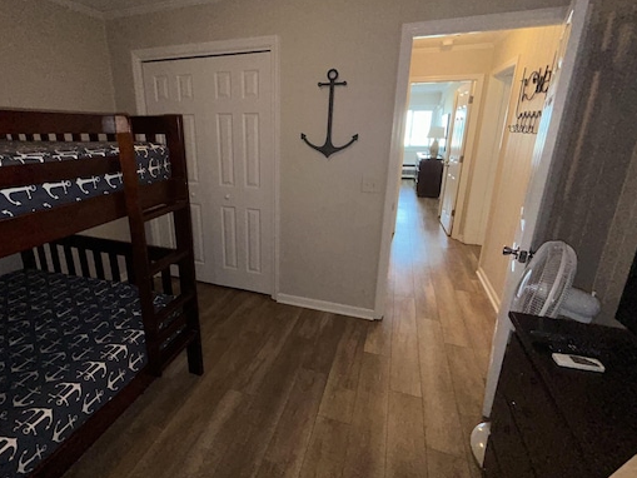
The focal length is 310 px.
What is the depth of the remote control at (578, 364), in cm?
92.6
